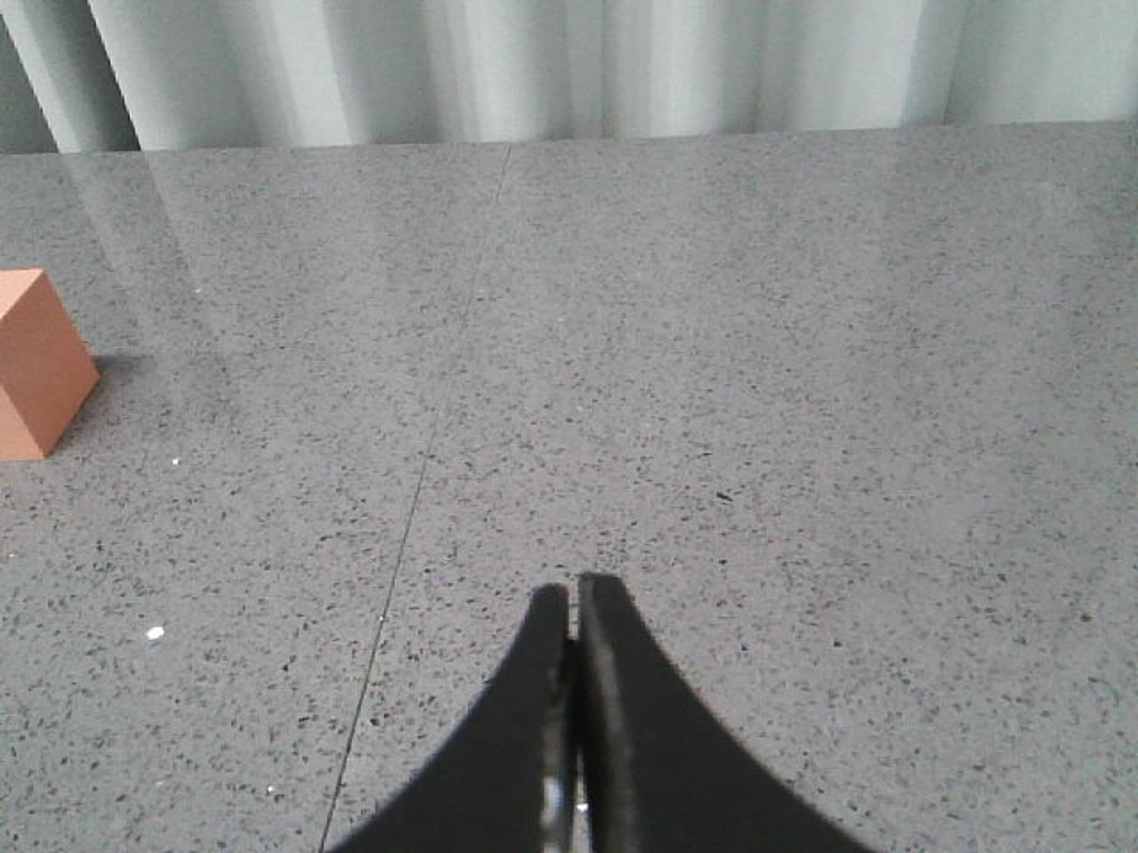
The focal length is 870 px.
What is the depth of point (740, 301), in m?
0.454
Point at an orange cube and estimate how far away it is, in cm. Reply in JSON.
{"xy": [48, 374], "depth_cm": 39.0}
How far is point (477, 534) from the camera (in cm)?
33.6
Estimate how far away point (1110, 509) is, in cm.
33.0
